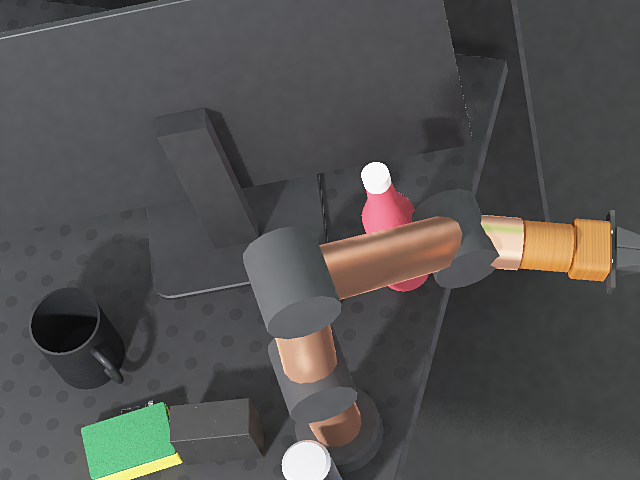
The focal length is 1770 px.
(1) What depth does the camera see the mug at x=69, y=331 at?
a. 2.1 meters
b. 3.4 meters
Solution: a
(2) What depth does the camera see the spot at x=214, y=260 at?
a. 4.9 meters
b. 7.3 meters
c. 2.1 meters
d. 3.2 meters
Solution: c
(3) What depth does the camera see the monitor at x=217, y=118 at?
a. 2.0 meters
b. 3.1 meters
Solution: a
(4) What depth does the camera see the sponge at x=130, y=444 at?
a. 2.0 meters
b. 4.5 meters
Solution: a
